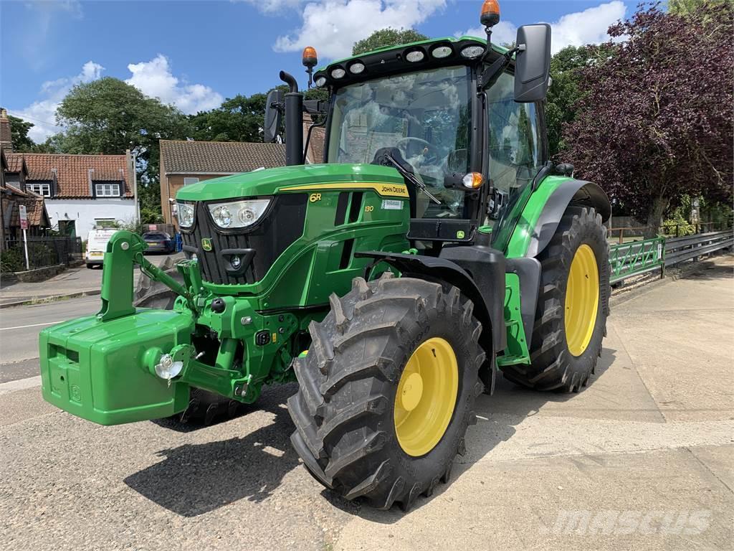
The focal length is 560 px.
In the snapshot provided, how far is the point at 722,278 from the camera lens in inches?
491

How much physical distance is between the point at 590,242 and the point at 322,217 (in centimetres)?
271

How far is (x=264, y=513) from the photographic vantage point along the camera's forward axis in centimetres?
285

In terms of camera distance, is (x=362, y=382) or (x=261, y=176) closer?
(x=362, y=382)

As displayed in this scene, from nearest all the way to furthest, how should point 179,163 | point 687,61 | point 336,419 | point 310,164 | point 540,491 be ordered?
point 336,419 < point 540,491 < point 310,164 < point 687,61 < point 179,163

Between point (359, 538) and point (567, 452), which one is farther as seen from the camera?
point (567, 452)

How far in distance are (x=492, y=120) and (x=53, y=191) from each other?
148ft

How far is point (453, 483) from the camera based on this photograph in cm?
317

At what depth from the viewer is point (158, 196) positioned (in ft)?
189

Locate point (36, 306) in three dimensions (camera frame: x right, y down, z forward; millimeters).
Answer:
(-7742, 731, 13172)

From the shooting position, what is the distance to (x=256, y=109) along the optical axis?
65.2 meters

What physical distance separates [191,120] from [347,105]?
67983 mm

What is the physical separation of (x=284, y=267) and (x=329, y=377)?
0.83 meters

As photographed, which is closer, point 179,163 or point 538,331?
point 538,331

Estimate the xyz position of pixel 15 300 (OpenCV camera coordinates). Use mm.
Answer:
(-8829, 621, 14102)

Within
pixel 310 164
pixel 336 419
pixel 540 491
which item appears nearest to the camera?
pixel 336 419

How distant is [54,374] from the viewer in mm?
2775

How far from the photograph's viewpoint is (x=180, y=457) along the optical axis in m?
3.52

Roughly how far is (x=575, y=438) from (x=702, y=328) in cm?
457

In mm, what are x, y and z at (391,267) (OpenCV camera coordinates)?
(155, -47, 3523)

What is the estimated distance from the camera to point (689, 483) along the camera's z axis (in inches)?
125

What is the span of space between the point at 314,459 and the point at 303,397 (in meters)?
0.29

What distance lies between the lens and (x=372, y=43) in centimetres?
4997
